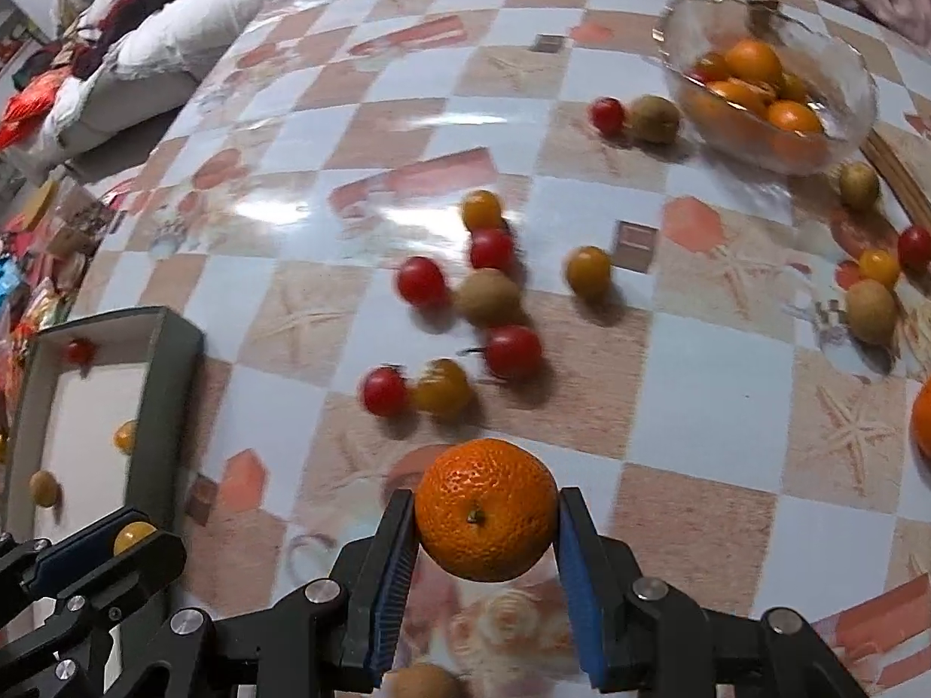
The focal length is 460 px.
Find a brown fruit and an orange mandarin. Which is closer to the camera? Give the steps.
Brown fruit: pixel (422, 694), depth: about 14.0 cm
Orange mandarin: pixel (487, 508), depth: about 10.2 cm
Depths: 10.2 < 14.0
Closer: orange mandarin
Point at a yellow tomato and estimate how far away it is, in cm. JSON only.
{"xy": [134, 536], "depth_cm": 12.4}
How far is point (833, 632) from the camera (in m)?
0.127
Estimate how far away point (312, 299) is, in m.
0.221
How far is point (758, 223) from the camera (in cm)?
18.1
